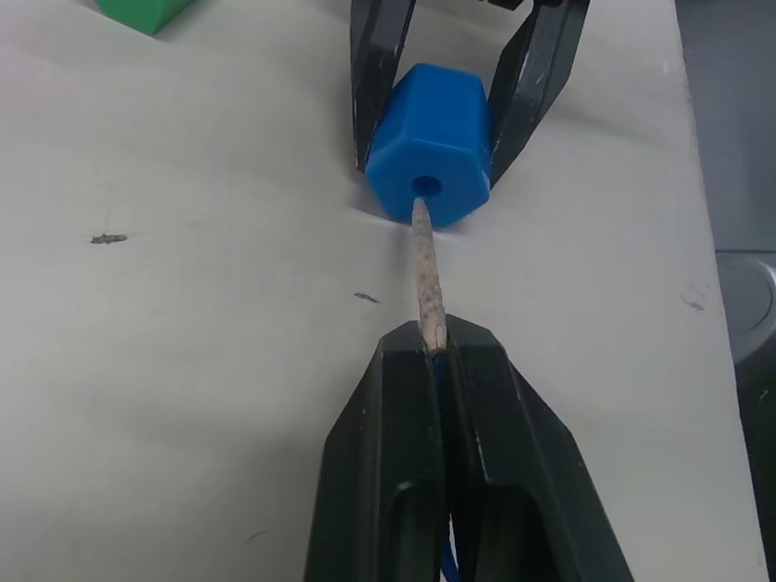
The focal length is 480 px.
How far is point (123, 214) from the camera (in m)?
0.122
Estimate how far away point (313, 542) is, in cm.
5.5
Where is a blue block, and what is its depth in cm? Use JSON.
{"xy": [429, 152], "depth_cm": 11.0}
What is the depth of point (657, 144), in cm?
17.8
